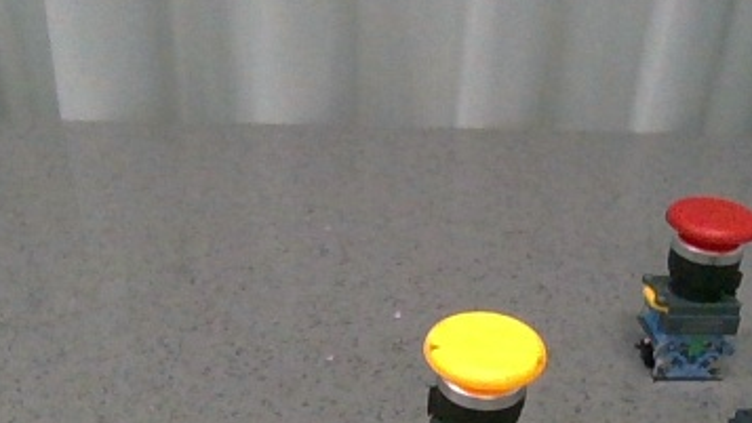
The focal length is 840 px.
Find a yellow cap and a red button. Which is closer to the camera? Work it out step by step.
Yellow cap: at (487, 352), depth ≈ 26.7 cm
Red button: at (717, 226), depth ≈ 34.0 cm
Depths: 26.7 < 34.0
Closer to the camera: yellow cap
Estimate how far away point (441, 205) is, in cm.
54.6
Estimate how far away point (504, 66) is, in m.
0.65
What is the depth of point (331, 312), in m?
0.43
